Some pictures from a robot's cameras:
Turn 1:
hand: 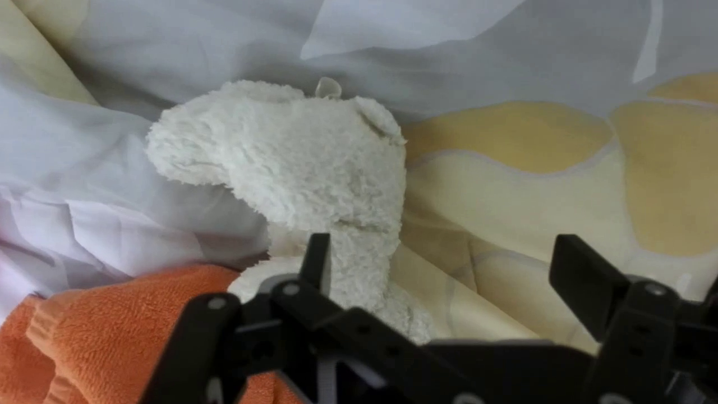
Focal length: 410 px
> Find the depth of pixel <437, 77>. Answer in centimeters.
21.7 centimetres
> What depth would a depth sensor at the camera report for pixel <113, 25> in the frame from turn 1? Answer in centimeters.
20.8 centimetres
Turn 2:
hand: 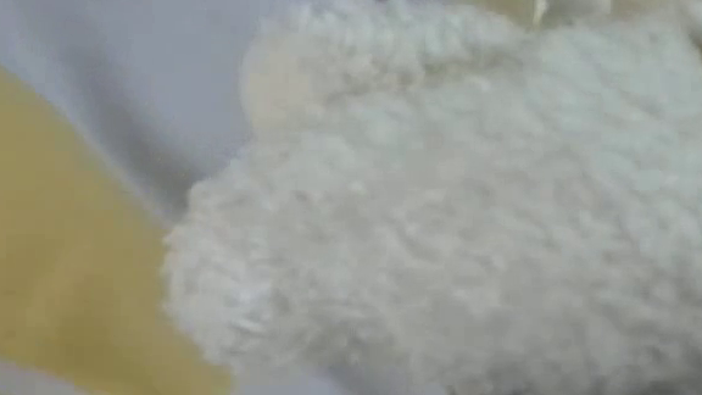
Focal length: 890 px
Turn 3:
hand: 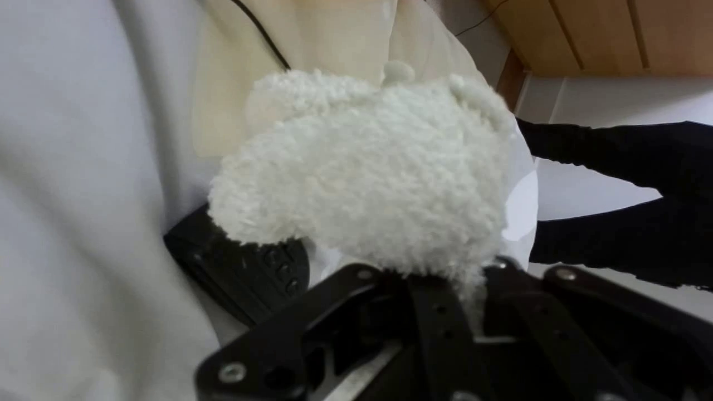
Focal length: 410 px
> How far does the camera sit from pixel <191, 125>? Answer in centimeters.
23.1 centimetres
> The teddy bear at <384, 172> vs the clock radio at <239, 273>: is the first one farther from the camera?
no
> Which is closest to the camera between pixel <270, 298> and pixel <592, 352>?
pixel <592, 352>
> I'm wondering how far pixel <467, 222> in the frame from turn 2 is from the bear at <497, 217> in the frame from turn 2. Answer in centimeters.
0.4 centimetres
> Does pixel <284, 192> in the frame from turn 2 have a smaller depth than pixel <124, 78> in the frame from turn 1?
yes
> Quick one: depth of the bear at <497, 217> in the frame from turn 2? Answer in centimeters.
11.9 centimetres
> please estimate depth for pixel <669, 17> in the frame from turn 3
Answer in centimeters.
125.5 centimetres
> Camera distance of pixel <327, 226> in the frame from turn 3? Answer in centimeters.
12.5 centimetres
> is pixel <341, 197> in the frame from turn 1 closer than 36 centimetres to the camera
yes
